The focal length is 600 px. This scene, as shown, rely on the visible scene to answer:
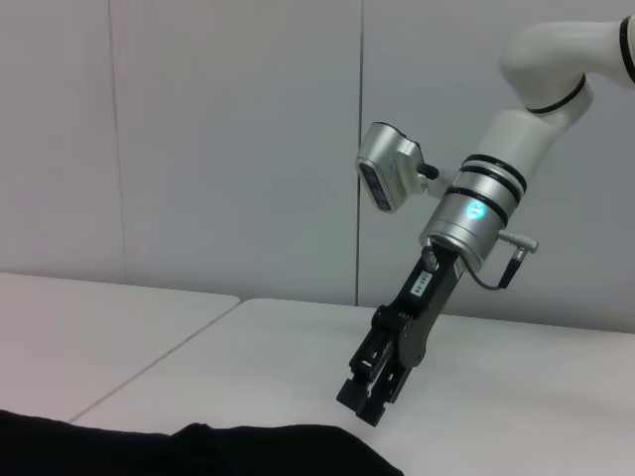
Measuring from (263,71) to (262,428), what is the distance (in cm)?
53.2

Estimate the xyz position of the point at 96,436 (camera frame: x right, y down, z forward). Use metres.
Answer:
(-0.174, 0.159, 0.495)

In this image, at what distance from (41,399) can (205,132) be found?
0.453 meters

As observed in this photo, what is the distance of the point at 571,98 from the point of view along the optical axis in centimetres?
52.2

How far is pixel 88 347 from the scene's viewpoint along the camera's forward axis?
70.0 cm

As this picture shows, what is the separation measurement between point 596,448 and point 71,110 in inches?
32.42

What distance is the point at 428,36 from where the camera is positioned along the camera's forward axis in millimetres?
797

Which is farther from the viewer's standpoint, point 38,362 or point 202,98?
point 202,98

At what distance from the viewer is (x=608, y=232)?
0.787 meters

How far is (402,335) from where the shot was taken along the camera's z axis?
474mm

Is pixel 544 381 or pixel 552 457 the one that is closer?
pixel 552 457

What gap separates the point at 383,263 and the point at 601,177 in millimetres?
303

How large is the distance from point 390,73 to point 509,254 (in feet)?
0.960

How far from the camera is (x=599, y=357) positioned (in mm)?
687

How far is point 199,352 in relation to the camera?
27.14 inches

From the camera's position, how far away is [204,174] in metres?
0.904

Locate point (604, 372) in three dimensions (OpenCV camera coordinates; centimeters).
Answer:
(31.1, 13.9, 64.6)

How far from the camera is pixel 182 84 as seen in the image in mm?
884

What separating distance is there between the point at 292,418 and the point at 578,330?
428 mm

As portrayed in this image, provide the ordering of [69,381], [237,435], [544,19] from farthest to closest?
[544,19] → [69,381] → [237,435]

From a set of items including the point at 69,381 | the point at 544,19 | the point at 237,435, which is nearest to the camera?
the point at 237,435

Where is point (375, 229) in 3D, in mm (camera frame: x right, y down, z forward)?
(93, -17, 863)

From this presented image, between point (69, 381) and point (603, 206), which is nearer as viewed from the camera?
point (69, 381)
